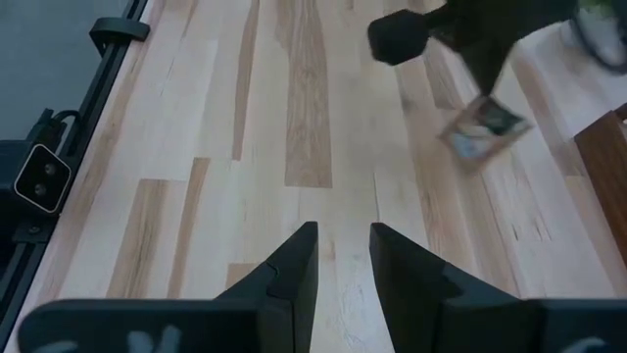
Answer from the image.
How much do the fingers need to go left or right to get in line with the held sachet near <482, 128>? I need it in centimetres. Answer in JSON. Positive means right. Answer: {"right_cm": 15.5}
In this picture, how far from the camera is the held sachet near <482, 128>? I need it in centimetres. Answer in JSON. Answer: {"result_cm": 31.2}
